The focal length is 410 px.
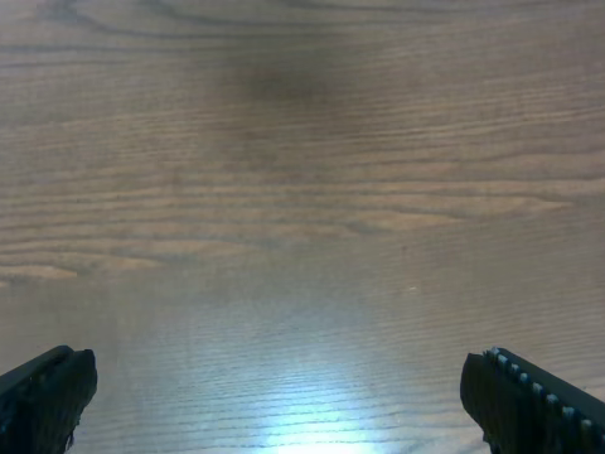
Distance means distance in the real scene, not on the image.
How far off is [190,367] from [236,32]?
1.007 ft

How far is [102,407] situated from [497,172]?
15.96 inches

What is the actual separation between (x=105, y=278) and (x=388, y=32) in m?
0.344

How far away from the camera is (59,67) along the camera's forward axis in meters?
0.366

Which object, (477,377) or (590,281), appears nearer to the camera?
(477,377)

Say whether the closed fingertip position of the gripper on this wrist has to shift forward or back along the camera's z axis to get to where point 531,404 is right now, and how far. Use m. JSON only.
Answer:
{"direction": "back", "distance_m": 0.021}

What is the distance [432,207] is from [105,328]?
30.8 cm

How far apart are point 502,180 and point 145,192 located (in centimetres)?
32.3

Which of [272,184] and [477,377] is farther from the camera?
[272,184]

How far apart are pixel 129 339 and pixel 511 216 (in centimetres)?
35.6

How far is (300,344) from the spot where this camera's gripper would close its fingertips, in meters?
0.268

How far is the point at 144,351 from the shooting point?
0.345 metres

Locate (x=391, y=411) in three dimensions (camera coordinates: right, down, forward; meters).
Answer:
(0.075, 0.158, 0.353)

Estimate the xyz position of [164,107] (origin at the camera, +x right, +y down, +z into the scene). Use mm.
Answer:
(-127, -109, 368)

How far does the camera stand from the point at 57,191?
0.354m

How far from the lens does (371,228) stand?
1.209ft

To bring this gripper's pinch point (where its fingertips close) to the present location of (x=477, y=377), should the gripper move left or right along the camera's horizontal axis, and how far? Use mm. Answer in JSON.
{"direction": "right", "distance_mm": 44}

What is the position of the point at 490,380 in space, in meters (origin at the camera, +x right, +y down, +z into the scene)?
(0.038, 0.031, 0.084)

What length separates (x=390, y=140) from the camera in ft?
1.242

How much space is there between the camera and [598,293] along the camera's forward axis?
1.233 ft

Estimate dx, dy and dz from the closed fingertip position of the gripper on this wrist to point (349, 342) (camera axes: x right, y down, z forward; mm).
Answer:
(46, 66, 262)

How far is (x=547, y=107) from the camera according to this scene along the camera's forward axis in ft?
1.286

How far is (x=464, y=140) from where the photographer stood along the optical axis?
383mm

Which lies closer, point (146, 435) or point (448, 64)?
point (146, 435)

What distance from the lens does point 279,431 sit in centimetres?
34.6

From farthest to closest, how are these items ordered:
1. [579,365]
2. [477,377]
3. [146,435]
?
[579,365], [146,435], [477,377]

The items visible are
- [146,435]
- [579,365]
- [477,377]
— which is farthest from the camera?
[579,365]
